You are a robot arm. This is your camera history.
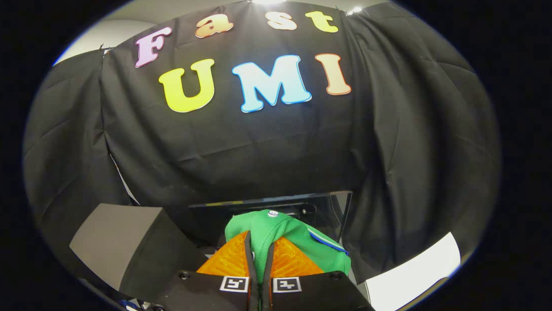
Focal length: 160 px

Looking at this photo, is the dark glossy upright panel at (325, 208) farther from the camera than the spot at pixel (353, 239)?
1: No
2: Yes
1: No
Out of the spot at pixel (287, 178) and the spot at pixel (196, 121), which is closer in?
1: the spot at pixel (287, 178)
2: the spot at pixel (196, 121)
2: the spot at pixel (196, 121)
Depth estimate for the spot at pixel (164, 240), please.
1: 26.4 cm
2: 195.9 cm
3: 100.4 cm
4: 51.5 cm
1: 26.4 cm
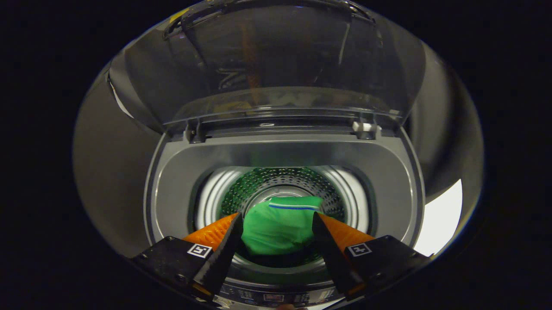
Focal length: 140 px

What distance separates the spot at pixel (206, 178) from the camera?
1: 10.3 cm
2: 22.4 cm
2: 22.4 cm
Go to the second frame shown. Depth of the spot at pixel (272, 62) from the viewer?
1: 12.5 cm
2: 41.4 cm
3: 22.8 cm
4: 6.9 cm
1: 12.5 cm
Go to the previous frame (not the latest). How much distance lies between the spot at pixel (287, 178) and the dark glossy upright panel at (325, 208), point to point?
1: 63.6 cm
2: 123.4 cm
1: 63.6 cm
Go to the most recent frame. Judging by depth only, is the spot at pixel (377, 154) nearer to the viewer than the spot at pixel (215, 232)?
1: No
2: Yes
1: No
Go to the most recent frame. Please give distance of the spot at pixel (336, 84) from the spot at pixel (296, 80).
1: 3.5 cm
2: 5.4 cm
2: 5.4 cm
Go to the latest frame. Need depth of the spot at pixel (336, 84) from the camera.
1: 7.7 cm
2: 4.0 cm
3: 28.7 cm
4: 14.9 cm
4: 14.9 cm
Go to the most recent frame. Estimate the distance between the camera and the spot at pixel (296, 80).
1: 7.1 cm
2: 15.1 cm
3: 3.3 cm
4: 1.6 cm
2: 15.1 cm
